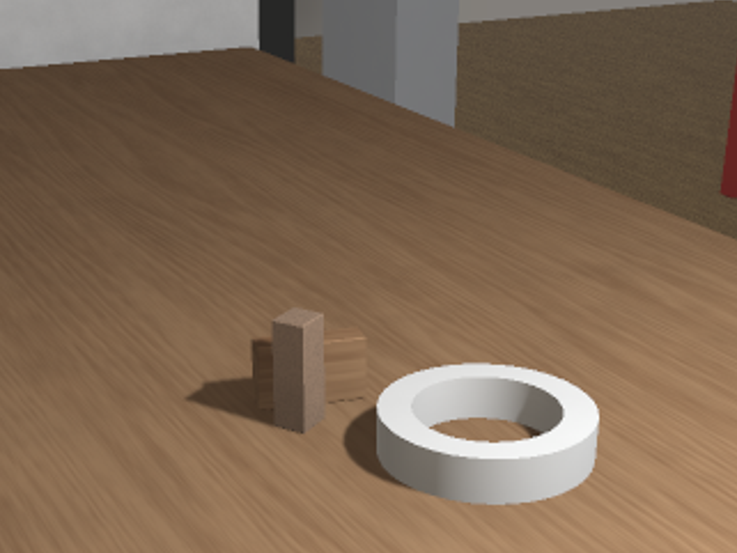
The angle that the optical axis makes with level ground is 20°.
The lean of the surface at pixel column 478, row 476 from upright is 0°.
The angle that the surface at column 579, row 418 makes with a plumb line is 90°.
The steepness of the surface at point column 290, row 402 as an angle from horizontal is 90°.
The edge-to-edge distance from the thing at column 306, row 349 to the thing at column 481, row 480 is 0.034 meters.
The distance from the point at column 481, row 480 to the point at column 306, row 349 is 0.117 meters.
